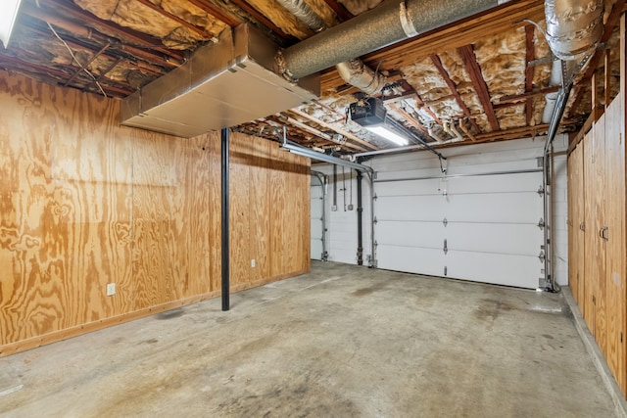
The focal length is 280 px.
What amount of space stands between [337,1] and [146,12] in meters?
1.12

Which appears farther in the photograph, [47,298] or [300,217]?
[300,217]

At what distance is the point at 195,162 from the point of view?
3.78 metres

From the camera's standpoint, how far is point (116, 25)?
180 cm

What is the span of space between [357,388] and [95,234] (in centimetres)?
289

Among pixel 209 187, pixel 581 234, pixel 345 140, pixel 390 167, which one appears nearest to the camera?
pixel 581 234

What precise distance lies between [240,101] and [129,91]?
1.33 metres

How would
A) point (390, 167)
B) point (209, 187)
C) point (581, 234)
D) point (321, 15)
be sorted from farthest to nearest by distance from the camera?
point (390, 167), point (209, 187), point (581, 234), point (321, 15)

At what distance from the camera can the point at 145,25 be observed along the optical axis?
69.8 inches

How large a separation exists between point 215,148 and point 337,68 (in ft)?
8.23

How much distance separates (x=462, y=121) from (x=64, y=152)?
4547mm

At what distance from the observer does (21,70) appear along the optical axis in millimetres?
2404

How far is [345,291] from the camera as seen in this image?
429 centimetres

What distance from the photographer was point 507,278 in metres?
4.60

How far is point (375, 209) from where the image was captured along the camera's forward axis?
606cm

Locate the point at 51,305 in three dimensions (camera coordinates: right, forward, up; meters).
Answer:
(-2.43, 2.60, -0.90)

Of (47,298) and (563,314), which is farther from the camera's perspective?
(563,314)

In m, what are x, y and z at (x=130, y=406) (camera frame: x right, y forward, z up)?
(-1.14, 1.75, -1.23)

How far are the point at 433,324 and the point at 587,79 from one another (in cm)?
275

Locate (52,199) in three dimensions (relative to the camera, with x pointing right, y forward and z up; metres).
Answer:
(-2.44, 2.63, 0.09)

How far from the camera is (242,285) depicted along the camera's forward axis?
4.37m

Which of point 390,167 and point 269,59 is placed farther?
point 390,167

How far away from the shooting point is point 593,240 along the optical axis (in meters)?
2.45
